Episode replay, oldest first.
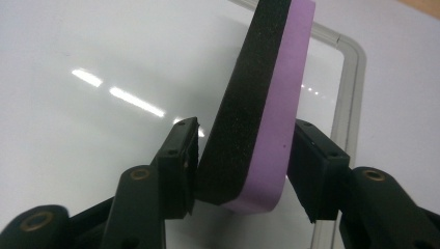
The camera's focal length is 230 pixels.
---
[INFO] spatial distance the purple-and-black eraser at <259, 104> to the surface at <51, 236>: 64 mm
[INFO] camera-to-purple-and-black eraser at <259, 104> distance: 76 mm
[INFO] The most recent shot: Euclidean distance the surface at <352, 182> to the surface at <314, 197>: 14 mm
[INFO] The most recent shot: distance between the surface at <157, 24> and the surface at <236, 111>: 111 mm
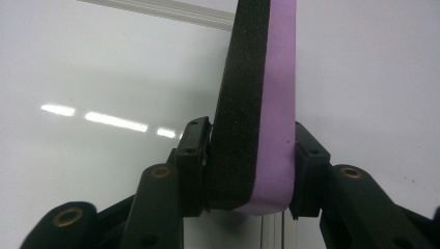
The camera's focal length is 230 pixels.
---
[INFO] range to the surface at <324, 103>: 154 mm
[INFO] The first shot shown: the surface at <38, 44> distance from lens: 131 mm
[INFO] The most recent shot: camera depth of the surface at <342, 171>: 66 mm
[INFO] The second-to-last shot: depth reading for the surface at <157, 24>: 153 mm
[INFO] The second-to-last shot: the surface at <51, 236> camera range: 46 mm
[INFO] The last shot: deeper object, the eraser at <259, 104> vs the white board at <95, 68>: the white board
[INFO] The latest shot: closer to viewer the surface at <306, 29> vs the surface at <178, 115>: the surface at <178, 115>
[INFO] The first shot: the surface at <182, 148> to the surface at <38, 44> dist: 126 mm
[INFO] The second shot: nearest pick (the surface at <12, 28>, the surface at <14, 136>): the surface at <14, 136>
